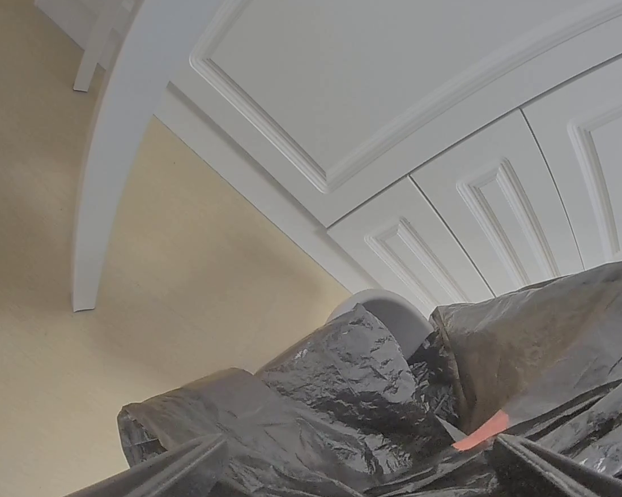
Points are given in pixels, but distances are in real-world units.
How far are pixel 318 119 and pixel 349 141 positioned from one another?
0.054 meters

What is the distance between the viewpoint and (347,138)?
422 mm

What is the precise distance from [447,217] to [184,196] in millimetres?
425

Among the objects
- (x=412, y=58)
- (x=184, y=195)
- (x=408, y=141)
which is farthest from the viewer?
(x=184, y=195)

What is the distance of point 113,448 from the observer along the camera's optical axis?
24.5 cm

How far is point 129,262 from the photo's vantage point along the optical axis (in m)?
0.364

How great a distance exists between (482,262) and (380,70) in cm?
36.0

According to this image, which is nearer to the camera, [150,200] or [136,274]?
[136,274]

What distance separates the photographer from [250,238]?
523 millimetres

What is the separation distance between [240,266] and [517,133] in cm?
45.8

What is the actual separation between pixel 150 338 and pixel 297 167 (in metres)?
0.326

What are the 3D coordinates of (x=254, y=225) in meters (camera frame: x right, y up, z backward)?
(-0.103, 0.043, -0.543)

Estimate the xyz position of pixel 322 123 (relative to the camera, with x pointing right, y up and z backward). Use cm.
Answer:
(1.2, 18.2, -41.9)

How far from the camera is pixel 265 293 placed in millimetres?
488

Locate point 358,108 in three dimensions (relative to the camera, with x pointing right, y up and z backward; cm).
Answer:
(6.0, 19.4, -39.0)

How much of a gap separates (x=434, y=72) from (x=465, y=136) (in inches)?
3.81

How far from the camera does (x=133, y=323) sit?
33.2 centimetres

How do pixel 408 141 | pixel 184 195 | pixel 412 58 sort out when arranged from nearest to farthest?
pixel 412 58, pixel 408 141, pixel 184 195

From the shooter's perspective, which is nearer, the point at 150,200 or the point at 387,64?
the point at 387,64

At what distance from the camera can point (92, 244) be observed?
20.6 cm

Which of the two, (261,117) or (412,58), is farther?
(261,117)

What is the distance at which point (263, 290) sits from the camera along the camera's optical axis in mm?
487

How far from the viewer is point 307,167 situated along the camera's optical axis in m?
0.475
